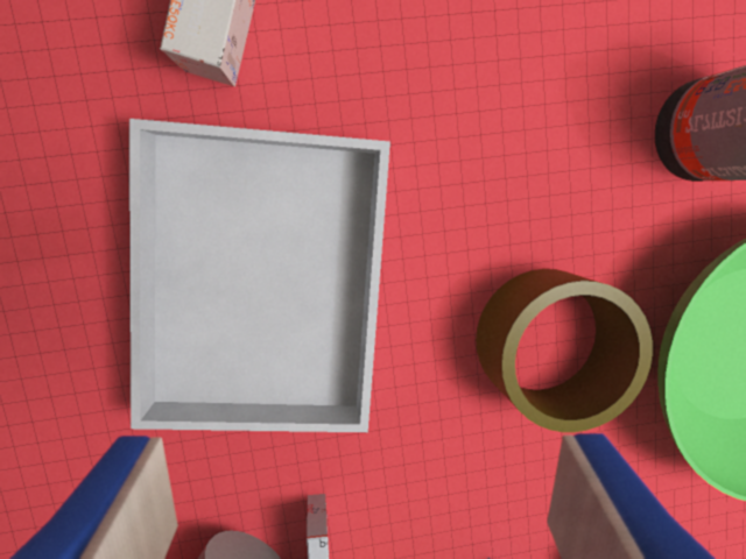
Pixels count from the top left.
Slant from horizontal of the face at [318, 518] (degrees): 90 degrees
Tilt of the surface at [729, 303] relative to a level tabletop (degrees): 0 degrees
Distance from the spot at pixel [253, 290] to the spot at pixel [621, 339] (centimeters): 22.8cm
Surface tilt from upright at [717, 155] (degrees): 0 degrees
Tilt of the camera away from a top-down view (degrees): 12 degrees
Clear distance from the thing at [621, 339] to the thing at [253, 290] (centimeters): 7.1cm
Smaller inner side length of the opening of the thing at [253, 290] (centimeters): 12.5cm
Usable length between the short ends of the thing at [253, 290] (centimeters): 15.9cm
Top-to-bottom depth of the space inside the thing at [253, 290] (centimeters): 2.7cm
